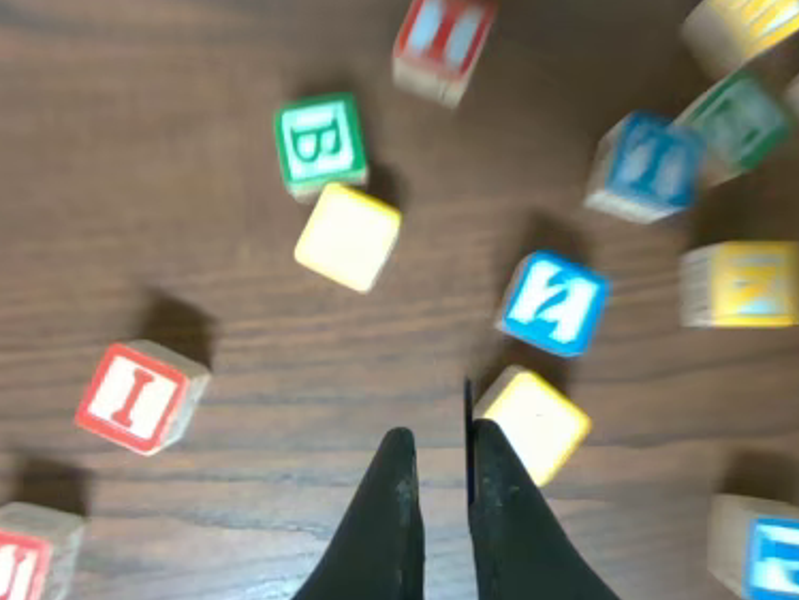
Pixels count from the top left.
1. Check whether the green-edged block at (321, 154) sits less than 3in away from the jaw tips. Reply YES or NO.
NO.
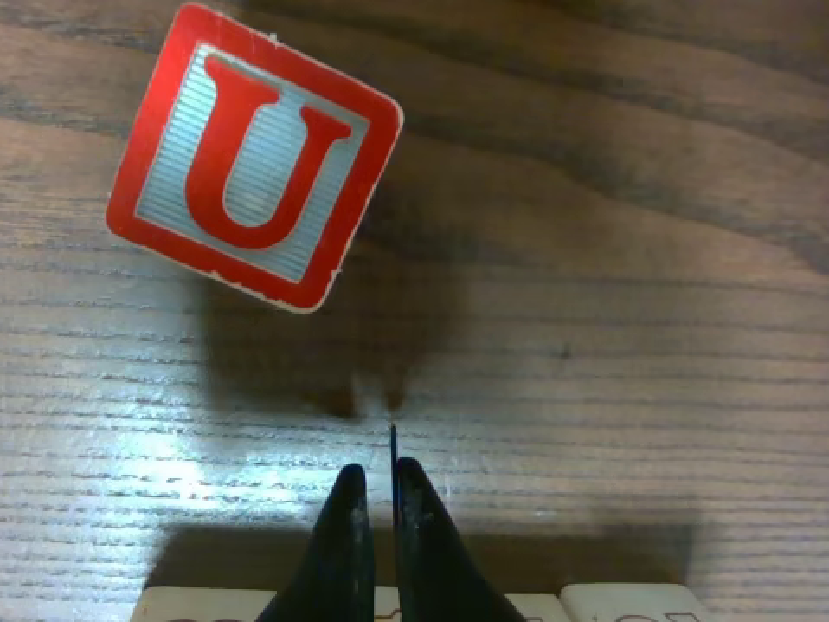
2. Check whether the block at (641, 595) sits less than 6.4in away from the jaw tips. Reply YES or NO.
YES.
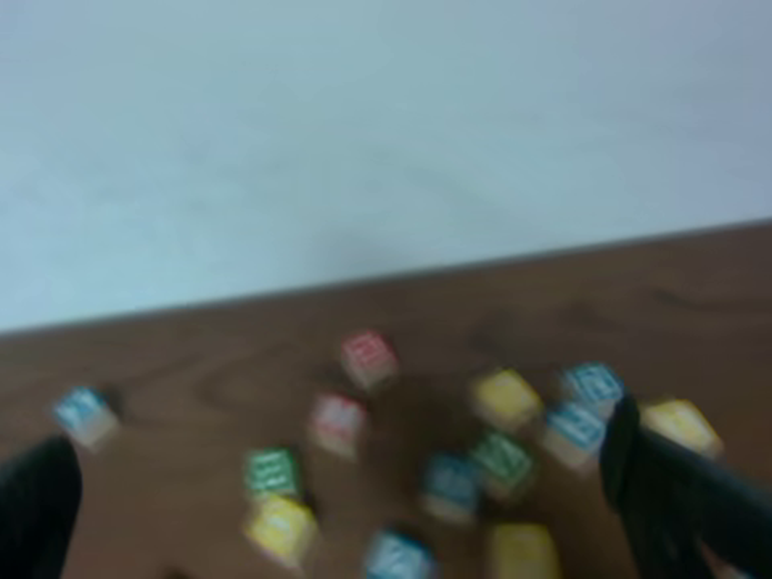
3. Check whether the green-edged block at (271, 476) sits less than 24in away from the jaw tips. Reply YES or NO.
YES.
